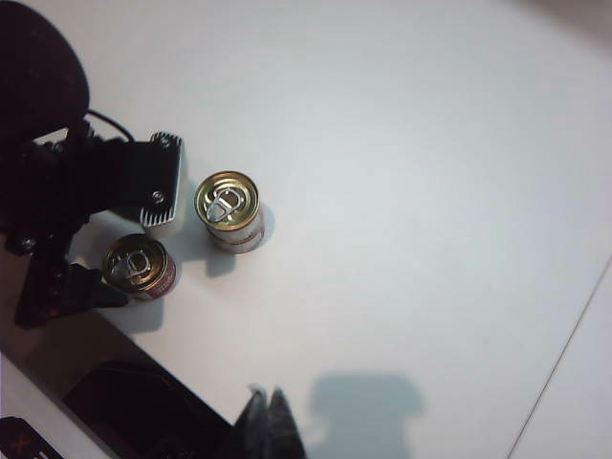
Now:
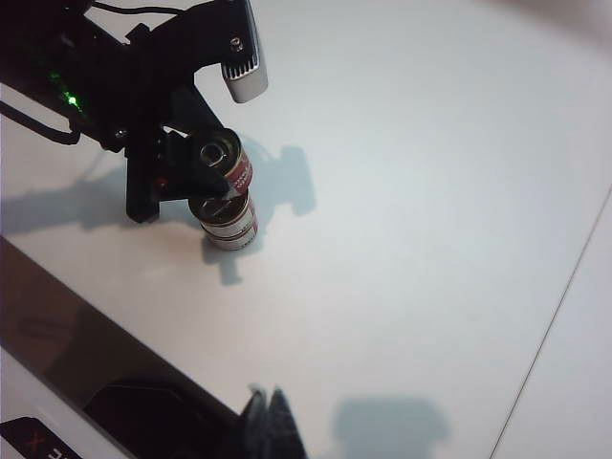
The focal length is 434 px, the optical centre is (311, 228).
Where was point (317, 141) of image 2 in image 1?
[332, 140]
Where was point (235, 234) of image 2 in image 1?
[242, 239]
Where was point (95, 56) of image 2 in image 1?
moved
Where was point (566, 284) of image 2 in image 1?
[582, 310]
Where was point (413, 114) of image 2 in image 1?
[434, 118]
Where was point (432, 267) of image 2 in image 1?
[445, 283]
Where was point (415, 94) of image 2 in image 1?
[437, 96]
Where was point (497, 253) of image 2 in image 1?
[513, 273]
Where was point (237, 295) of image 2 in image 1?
[239, 300]
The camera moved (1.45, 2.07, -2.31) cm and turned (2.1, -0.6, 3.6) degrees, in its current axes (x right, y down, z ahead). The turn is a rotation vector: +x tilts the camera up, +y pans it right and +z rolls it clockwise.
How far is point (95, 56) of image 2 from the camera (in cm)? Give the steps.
Same point in image 1: it moved, so can't triangulate
Depth ≈ 25.1 cm
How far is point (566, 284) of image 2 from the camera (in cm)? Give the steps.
Same point in image 1: (582, 310)
Lens distortion: small
Corrected for the turn = (582, 310) rotated by (-2.1, 0.6, -3.6) degrees = (595, 310)
Parallax in x = 595 - 566 = 29 px
Pixels from centre = 595 - 311 = 284 px
Depth = (focal length × move right - pixels from centre × move ahead) / parallax = (434 × 1.45 - 284 × (-2.31)) / 29 = (629.3 - (-656.04)) / 29 = 1285.34 / 29 = 44.3 cm
